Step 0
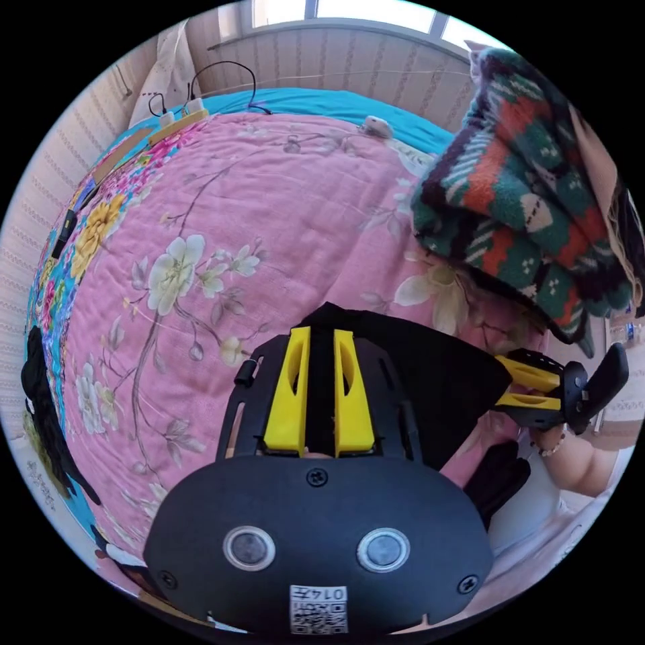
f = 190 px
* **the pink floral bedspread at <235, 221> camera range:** 18 centimeters
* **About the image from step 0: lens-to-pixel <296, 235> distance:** 18 centimeters
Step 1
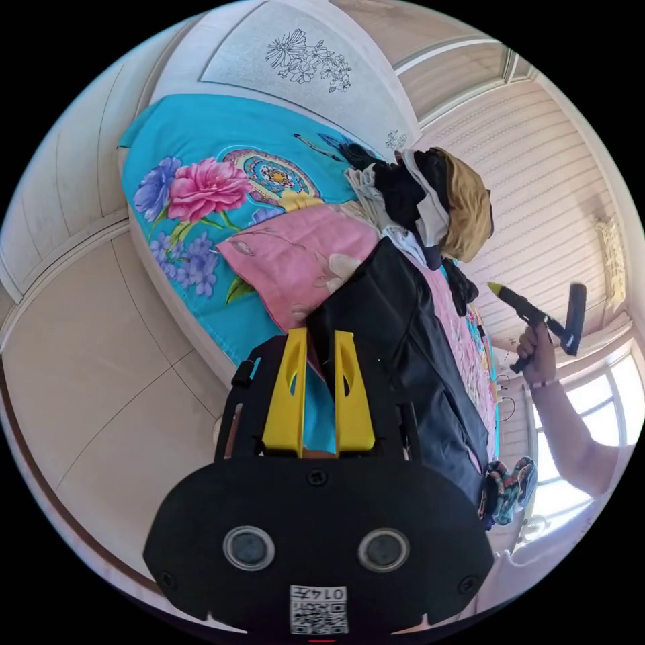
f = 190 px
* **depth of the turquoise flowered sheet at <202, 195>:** 18 centimeters
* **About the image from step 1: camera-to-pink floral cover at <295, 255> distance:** 21 centimeters
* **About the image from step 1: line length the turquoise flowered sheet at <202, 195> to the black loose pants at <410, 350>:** 37 centimeters
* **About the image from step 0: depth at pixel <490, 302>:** 18 centimeters
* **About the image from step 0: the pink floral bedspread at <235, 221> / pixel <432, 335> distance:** 24 centimeters
